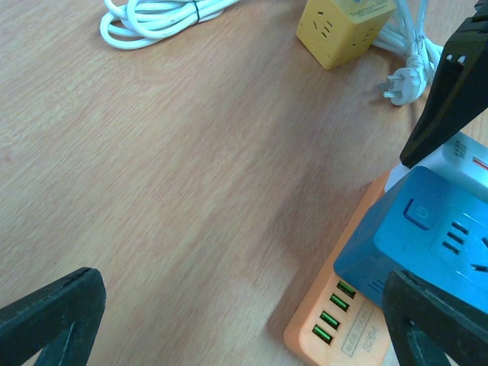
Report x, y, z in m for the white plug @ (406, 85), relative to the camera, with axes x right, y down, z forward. 0.154, -0.089, 0.277
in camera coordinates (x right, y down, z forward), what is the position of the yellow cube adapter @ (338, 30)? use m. 0.088, -0.138, 0.271
